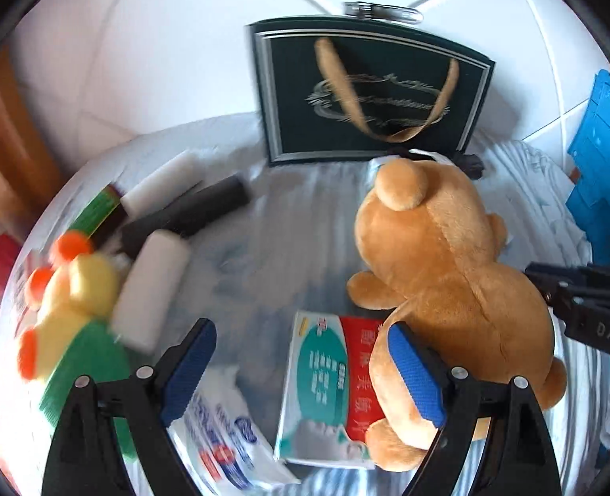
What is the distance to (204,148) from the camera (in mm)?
319

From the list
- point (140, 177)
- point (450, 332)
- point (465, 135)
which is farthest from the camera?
point (140, 177)

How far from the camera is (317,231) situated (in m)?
0.223

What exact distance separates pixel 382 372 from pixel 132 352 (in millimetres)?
190

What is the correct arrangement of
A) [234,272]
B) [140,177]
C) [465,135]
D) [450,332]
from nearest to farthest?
[450,332], [234,272], [465,135], [140,177]

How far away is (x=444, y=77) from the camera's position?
17.5 centimetres

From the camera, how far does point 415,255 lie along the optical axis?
122 mm

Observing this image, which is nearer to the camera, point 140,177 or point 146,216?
point 146,216

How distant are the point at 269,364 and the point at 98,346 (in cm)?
12.1

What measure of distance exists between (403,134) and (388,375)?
0.241 m

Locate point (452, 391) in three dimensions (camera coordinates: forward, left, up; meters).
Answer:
(0.060, -0.050, -0.048)

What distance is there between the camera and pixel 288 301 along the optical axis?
0.186 meters

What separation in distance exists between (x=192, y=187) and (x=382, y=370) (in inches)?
10.70

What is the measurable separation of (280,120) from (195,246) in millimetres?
153

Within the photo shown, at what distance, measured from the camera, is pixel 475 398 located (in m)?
0.052

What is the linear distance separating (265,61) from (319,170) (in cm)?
13.8

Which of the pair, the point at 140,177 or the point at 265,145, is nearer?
the point at 265,145

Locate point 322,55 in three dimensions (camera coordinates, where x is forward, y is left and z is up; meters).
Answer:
(0.162, -0.016, 0.166)

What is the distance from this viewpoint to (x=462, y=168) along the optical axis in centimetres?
24.9

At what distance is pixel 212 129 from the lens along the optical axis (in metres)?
0.355

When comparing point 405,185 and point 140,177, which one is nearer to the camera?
point 405,185

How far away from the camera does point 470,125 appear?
0.224m

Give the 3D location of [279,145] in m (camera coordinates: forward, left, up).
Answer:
(0.255, 0.028, 0.114)
